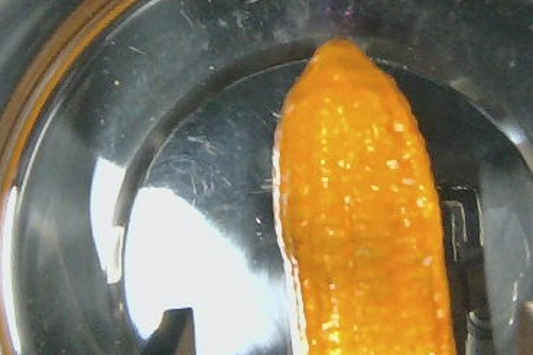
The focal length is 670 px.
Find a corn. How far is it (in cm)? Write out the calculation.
Location: (356, 199)
Edge pixels: (284, 252), (440, 233)
Size in the image = √((440 − 284)² + (252 − 233)²) = 157 px
Real size ≈ 3.7 cm
Depth = focal length × real size ÷ size in the image = 670 × 3.7 ÷ 157 = 15.8 cm
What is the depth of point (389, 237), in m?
0.153
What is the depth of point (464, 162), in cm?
20.0
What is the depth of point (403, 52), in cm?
19.5
